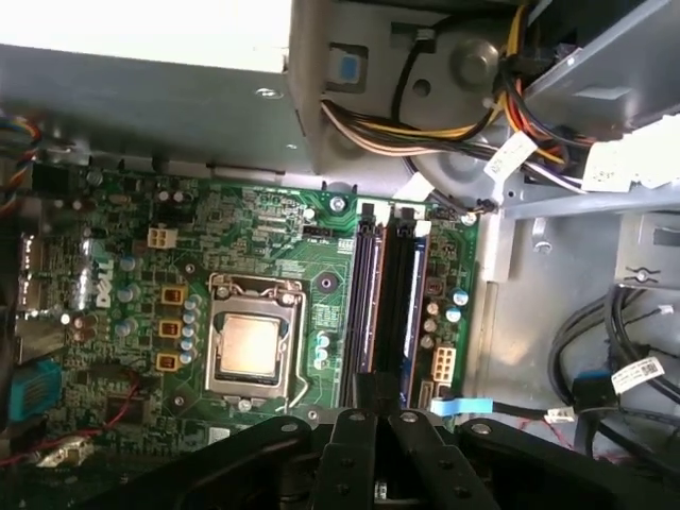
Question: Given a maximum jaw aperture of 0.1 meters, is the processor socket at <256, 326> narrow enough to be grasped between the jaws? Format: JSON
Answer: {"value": true}

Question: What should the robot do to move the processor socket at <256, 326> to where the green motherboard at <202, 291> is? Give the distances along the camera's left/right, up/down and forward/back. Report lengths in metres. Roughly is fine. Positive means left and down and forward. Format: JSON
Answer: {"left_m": 0.03, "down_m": -0.02, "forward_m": 0.00}

